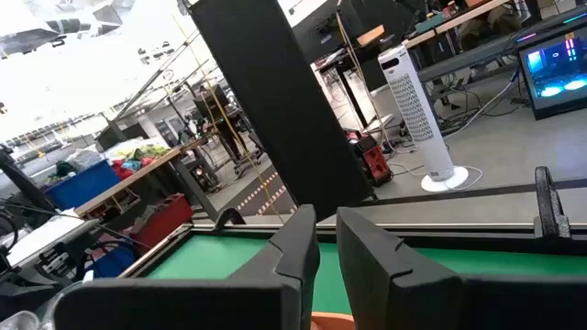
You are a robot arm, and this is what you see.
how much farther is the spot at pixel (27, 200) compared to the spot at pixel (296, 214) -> 133 cm
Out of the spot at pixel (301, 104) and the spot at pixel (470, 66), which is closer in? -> the spot at pixel (301, 104)
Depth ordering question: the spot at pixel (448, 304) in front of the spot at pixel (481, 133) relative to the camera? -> yes
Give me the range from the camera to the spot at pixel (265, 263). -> 6 cm
